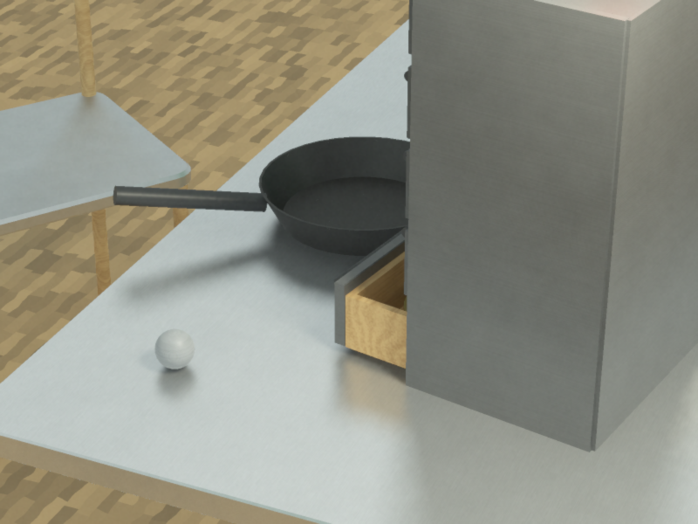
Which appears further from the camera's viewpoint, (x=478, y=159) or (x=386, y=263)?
(x=386, y=263)

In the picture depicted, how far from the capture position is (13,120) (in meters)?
3.212

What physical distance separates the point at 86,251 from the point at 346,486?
88.20 inches

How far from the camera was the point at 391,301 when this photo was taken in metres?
1.799

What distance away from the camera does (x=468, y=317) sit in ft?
5.355

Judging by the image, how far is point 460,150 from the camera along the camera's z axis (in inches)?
61.31

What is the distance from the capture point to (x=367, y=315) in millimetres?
1726

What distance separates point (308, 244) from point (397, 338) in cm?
27.8

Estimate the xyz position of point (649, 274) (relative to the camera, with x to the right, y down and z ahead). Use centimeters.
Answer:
(27.7, 1.2, 160.9)

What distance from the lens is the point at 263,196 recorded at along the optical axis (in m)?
1.971

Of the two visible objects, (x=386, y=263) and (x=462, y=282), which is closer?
(x=462, y=282)

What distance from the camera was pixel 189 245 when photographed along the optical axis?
1.963 m

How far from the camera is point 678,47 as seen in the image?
59.55 inches

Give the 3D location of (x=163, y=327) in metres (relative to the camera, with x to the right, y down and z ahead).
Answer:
(-0.192, 0.067, 1.811)

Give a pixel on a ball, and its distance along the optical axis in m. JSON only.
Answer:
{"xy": [174, 348], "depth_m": 1.716}

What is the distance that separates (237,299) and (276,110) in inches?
99.82

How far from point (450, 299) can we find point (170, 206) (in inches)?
17.19

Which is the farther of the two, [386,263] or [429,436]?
[386,263]
